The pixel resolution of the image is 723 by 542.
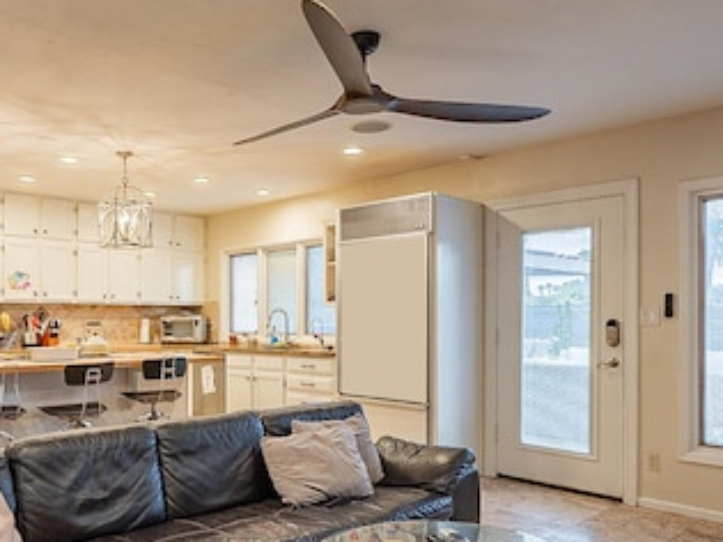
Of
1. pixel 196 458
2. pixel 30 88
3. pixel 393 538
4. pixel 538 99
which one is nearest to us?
pixel 393 538

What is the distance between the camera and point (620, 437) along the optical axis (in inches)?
189

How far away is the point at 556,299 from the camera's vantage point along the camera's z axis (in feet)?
17.1

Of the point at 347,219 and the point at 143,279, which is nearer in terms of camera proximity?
the point at 347,219

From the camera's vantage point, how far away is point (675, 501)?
4.55m

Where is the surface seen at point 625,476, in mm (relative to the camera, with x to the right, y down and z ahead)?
(1771, 1422, 4745)

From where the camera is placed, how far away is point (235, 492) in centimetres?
297

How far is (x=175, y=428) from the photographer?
2.91 m

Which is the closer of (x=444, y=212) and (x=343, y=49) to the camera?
(x=343, y=49)

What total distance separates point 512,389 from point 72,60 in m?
3.91

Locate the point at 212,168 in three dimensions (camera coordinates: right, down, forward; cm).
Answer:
(-130, -86, 559)

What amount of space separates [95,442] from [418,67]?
245cm

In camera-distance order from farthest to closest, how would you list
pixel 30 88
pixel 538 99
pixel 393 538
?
pixel 538 99 > pixel 30 88 > pixel 393 538

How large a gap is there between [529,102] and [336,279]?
7.86 feet

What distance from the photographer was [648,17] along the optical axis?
318cm

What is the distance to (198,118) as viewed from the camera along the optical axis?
13.9 ft

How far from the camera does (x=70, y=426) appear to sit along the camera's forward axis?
4566 mm

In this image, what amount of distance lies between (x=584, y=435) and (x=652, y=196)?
1.73 metres

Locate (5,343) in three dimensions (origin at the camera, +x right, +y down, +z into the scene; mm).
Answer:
(-3620, 732, 6243)

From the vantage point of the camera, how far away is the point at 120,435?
8.75ft

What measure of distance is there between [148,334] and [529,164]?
4660 mm

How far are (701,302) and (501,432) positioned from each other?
1700mm

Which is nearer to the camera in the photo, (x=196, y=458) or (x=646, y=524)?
(x=196, y=458)
